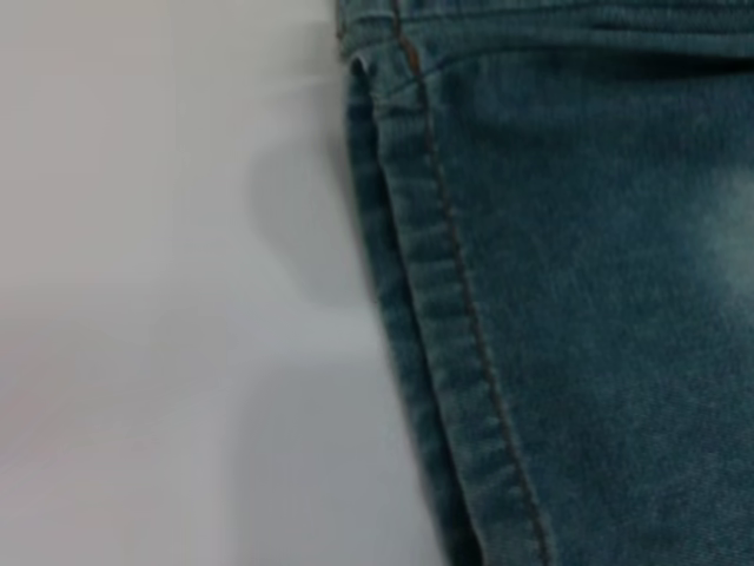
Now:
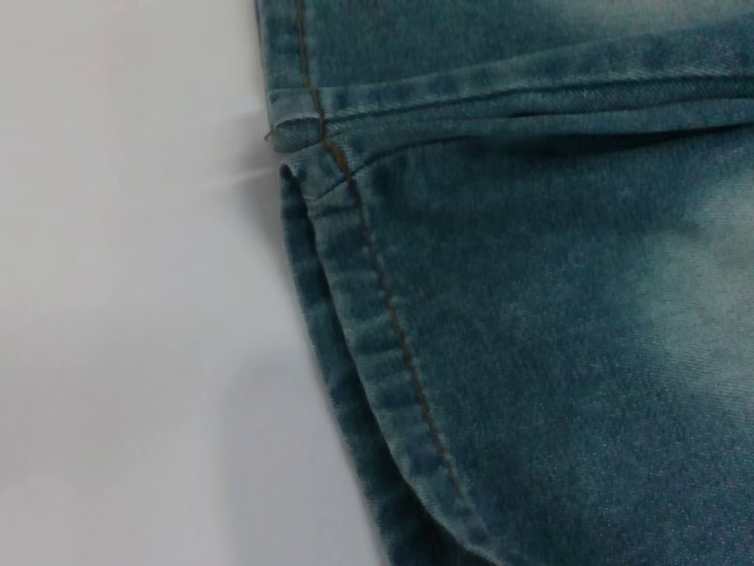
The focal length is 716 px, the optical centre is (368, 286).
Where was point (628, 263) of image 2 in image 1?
[695, 194]
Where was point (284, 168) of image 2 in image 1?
[356, 62]
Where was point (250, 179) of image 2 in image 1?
[316, 85]
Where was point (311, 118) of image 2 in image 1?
[386, 17]
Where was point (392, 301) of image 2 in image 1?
[450, 212]
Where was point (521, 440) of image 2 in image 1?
[571, 360]
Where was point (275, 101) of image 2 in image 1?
[349, 2]
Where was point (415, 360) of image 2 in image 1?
[468, 272]
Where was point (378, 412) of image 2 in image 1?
[427, 320]
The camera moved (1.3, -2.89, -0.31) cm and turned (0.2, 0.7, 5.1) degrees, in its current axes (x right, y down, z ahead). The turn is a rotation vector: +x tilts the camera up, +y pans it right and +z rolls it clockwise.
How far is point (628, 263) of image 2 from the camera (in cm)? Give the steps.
Same point in image 1: (695, 194)
Lens distortion: small
Corrected for the turn = (695, 194) rotated by (-0.2, -0.7, -5.1) degrees = (675, 169)
Disparity in y = 169 − 263 = -94 px
Pixels from centre = 169 − 286 = -117 px
Depth = (focal length × move down − pixels from centre × move ahead) / disparity = (716 × (-2.89) − (-117) × (-0.31)) / (-94) = (-2069.24 − 36.27) / (-94) = -2105.51 / (-94) = 22.4 cm
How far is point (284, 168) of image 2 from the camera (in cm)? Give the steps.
Same point in image 1: (356, 62)
Lens distortion: small
Corrected for the turn = (356, 62) rotated by (-0.2, -0.7, -5.1) degrees = (328, 67)
Disparity in y = 67 − 168 = -101 px
Pixels from centre = 67 − 286 = -219 px
Depth = (focal length × move down − pixels from centre × move ahead) / disparity = (716 × (-2.89) − (-219) × (-0.31)) / (-101) = (-2069.24 − 67.89) / (-101) = -2137.13 / (-101) = 21.2 cm
